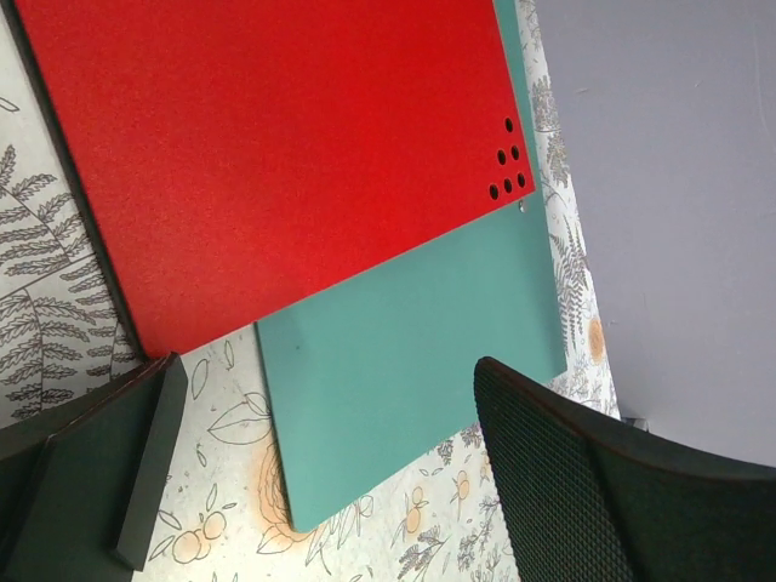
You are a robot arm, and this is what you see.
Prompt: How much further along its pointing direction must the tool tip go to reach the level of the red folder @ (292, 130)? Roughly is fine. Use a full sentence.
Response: The along-axis distance from the fingertips to the red folder works out to 8 centimeters.

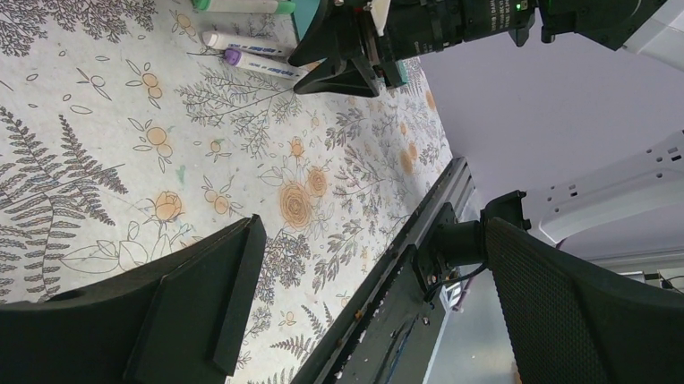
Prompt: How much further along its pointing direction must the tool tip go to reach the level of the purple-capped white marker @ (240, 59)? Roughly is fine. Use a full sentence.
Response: The along-axis distance from the fingertips to the purple-capped white marker @ (240, 59) works out to 18 centimeters.

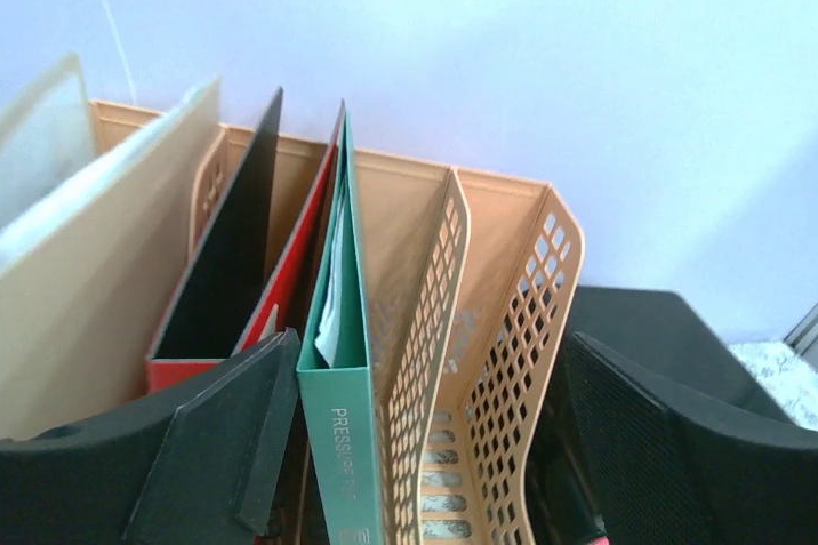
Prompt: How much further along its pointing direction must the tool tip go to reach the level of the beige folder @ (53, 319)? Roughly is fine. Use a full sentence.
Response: The along-axis distance from the fingertips to the beige folder @ (53, 319) works out to 1 centimeter.

